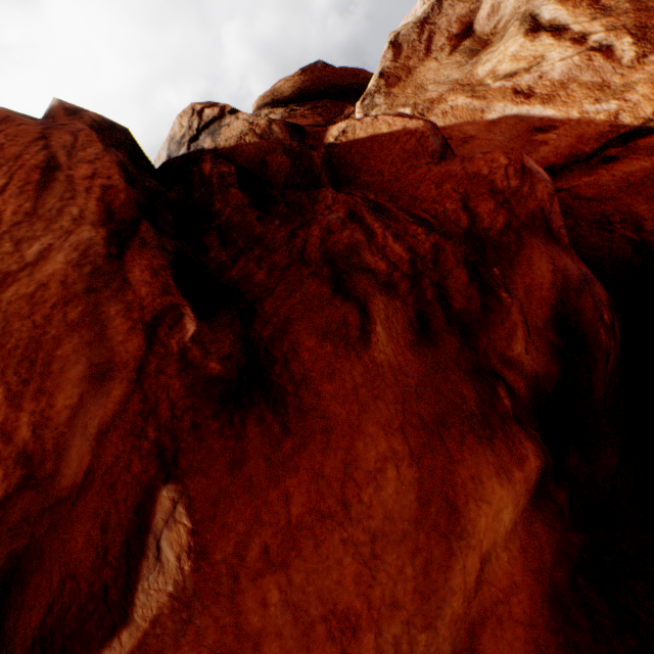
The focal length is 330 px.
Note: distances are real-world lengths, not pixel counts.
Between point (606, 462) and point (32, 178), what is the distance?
19.9 feet

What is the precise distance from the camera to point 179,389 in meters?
2.35

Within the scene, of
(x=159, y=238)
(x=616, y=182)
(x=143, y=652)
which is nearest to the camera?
(x=143, y=652)

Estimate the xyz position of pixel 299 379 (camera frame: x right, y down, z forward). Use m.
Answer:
(-0.19, 0.37, 2.28)

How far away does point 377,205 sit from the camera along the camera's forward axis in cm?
429

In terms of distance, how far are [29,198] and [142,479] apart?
8.94 ft

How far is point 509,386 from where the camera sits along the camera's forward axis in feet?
10.3

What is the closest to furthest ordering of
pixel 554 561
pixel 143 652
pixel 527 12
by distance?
pixel 143 652, pixel 554 561, pixel 527 12

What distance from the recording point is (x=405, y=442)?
2205 mm

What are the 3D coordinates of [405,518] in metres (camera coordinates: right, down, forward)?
(0.48, 1.18, 2.01)

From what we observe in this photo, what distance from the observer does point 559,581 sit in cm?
241

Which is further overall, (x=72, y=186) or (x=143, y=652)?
(x=72, y=186)

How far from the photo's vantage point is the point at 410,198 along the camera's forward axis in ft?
15.4

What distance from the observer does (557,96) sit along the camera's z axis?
707 centimetres

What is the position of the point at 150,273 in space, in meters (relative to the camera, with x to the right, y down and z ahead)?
(-1.60, -0.49, 2.97)

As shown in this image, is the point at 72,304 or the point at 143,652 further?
the point at 72,304

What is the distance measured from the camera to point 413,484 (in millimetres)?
2121

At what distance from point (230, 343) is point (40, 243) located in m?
1.85

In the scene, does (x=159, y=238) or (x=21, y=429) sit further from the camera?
(x=159, y=238)

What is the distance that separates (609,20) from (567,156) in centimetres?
286

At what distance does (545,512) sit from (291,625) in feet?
7.42

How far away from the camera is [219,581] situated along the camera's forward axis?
167 cm

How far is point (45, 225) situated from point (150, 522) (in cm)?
263
